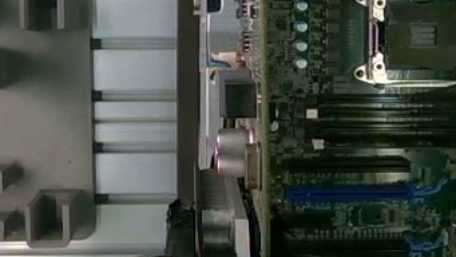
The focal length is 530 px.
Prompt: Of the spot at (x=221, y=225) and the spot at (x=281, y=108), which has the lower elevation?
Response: The spot at (x=281, y=108)

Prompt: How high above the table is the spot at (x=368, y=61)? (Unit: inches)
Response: 0.7 inches

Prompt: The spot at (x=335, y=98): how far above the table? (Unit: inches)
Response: 0.7 inches

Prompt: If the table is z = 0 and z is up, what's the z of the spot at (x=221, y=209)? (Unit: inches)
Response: 10.7 inches

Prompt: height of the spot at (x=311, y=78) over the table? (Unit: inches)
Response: 0.6 inches

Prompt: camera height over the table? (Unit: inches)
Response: 15.8 inches

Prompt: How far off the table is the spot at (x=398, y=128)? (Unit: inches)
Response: 0.7 inches

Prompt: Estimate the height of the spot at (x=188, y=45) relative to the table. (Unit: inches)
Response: 0.6 inches

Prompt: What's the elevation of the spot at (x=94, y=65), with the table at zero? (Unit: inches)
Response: 0.0 inches

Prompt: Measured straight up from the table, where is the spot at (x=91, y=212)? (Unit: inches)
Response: 0.0 inches

